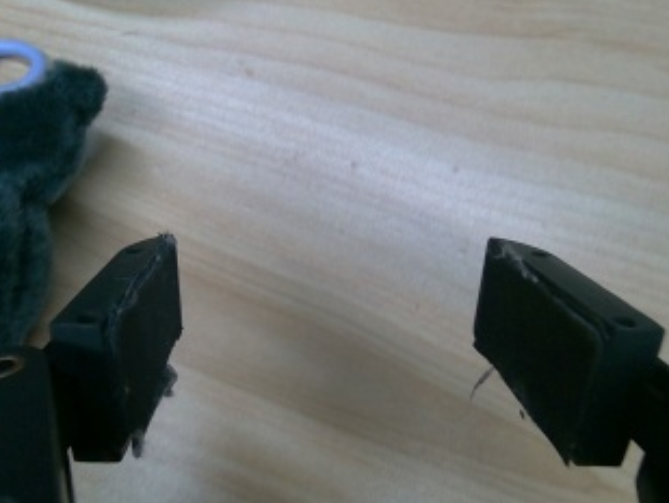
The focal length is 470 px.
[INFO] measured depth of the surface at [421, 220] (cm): 15.1
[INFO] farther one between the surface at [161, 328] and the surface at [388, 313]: surface at [388, 313]
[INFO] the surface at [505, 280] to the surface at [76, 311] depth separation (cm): 2.7
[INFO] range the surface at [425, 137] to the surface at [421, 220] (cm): 2.8
